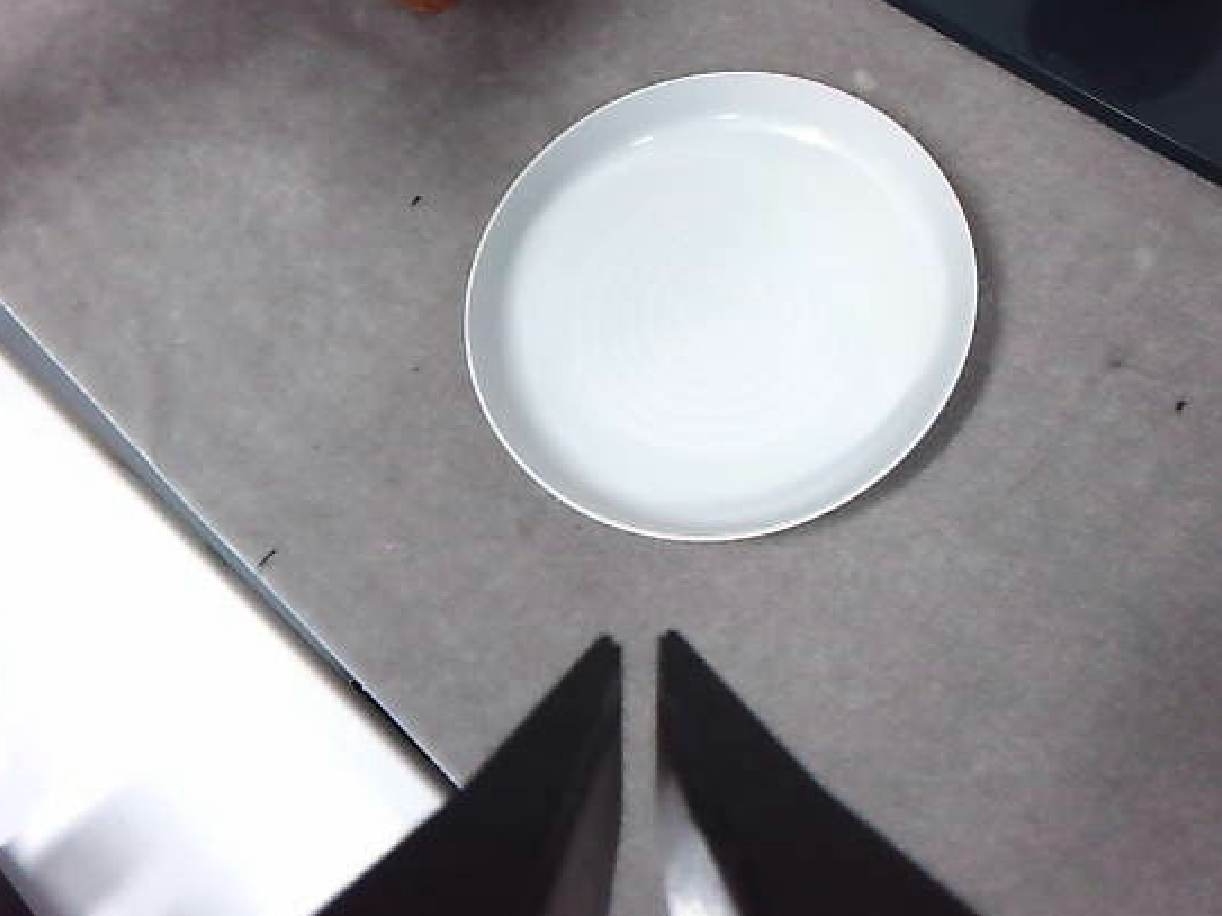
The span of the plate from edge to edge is 18.5 centimeters.
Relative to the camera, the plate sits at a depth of 38.0 centimeters.
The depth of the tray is 36.7 centimeters.
